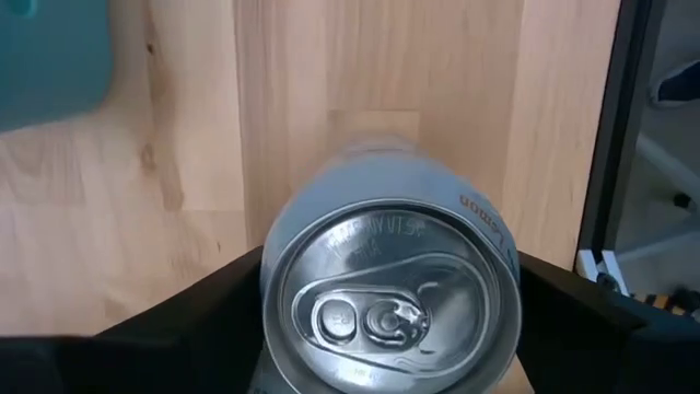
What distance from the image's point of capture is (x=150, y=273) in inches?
8.35

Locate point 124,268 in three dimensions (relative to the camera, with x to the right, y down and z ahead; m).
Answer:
(-0.138, 0.041, 0.212)

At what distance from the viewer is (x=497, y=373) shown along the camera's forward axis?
0.08 metres

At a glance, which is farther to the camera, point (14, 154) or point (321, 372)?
point (14, 154)

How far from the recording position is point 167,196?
199mm

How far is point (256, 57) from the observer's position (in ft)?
0.58

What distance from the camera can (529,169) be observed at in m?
0.18

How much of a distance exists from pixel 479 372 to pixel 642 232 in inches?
34.77

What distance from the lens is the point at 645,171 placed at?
28.45 inches

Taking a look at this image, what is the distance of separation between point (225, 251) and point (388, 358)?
0.15 metres

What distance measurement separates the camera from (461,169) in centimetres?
18.6

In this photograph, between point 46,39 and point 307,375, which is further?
point 46,39

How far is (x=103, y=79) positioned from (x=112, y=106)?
20 millimetres

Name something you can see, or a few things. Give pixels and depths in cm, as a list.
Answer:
- silver can [388,296]: 7.6 cm

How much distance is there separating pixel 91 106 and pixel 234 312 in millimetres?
162

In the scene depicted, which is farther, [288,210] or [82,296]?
[82,296]

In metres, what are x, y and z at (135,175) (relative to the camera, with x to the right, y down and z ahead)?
(-0.122, -0.014, 0.197)

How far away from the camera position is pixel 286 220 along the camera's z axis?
0.271ft
